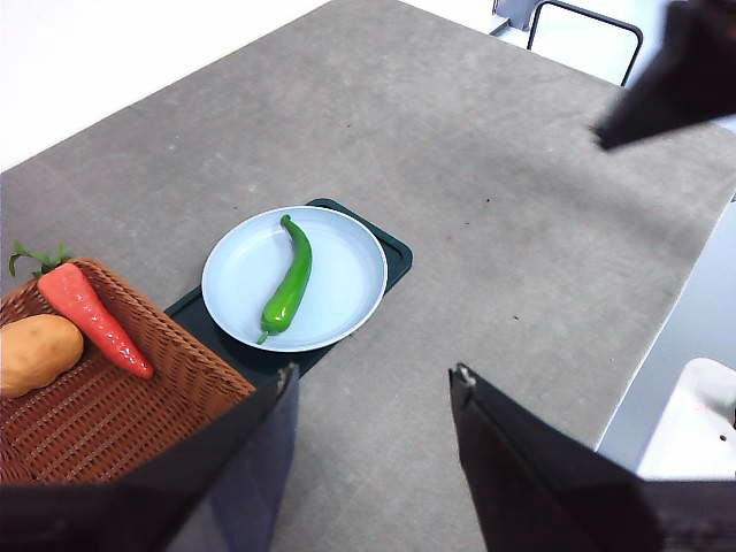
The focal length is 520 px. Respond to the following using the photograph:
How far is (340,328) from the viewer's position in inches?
21.54

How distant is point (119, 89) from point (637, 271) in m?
0.757

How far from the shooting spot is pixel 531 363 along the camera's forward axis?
1.775ft

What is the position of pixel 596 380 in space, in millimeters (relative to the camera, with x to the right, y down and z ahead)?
(223, 105, 532)

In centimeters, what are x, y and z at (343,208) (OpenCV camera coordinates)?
(-4.3, -8.9, 67.5)

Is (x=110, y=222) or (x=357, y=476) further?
(x=110, y=222)

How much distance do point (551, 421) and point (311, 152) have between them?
0.479 meters

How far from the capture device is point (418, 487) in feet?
1.509

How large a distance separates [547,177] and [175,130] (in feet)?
1.767

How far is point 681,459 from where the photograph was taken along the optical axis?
1.596ft

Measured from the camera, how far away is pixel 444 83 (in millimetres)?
867

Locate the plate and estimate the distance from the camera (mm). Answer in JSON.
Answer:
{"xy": [351, 294], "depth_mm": 584}

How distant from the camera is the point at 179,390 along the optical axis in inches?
19.22

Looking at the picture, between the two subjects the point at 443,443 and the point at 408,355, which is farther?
the point at 408,355

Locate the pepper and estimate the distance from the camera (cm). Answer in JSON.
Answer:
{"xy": [288, 283], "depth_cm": 56.9}

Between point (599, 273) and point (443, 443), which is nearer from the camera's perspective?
point (443, 443)

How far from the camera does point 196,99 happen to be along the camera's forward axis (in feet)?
2.677

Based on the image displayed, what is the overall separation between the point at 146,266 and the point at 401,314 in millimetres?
301

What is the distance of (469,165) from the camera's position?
29.09 inches
